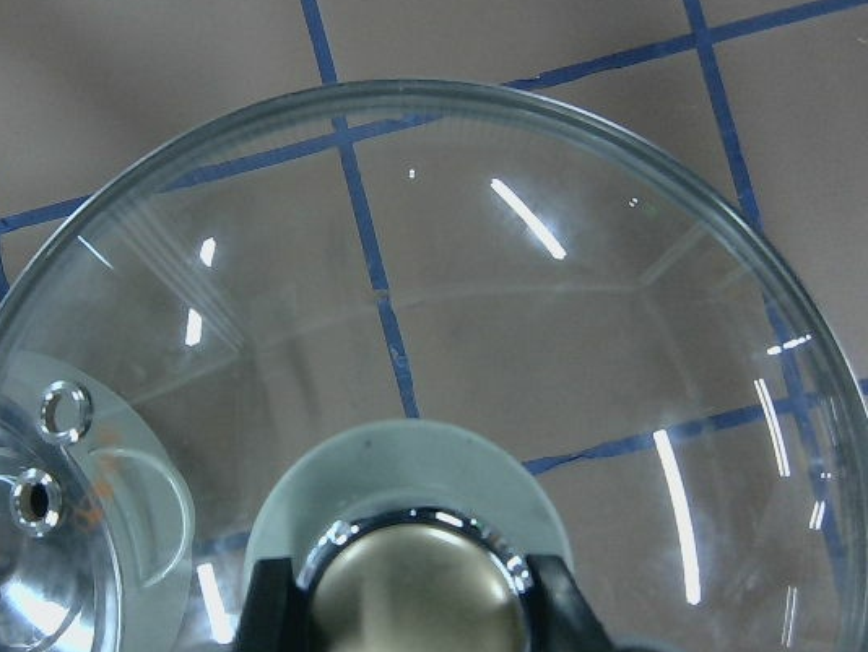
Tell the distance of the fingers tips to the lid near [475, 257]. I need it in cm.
Estimated at 33.7 centimeters.
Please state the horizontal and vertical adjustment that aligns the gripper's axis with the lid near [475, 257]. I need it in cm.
It's 6.5 centimeters right and 6.6 centimeters up in the gripper's frame.
